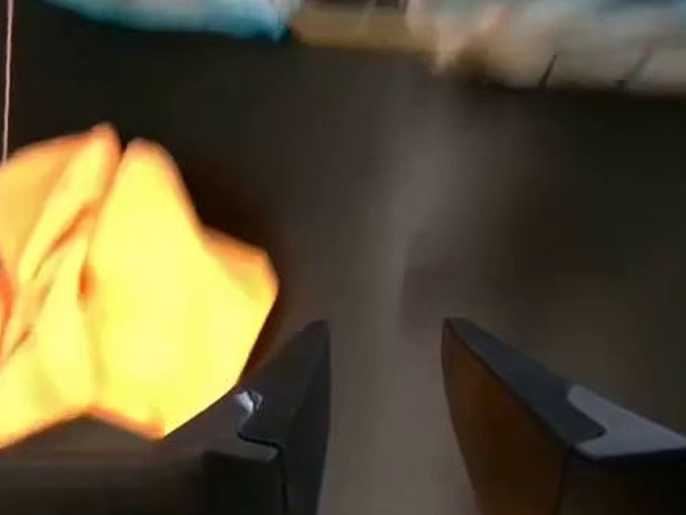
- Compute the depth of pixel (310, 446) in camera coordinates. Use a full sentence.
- Seen from the camera, pixel (310, 446) lies at a depth of 8 cm.
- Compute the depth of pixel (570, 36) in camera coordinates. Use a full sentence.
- Seen from the camera, pixel (570, 36) lies at a depth of 19 cm.
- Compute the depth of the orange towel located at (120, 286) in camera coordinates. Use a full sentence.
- Seen from the camera, the orange towel located at (120, 286) lies at a depth of 27 cm.
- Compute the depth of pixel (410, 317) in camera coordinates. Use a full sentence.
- Seen from the camera, pixel (410, 317) lies at a depth of 27 cm.
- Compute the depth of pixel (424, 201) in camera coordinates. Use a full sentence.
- Seen from the camera, pixel (424, 201) lies at a depth of 26 cm.
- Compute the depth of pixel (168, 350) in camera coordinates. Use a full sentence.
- Seen from the camera, pixel (168, 350) lies at a depth of 28 cm.
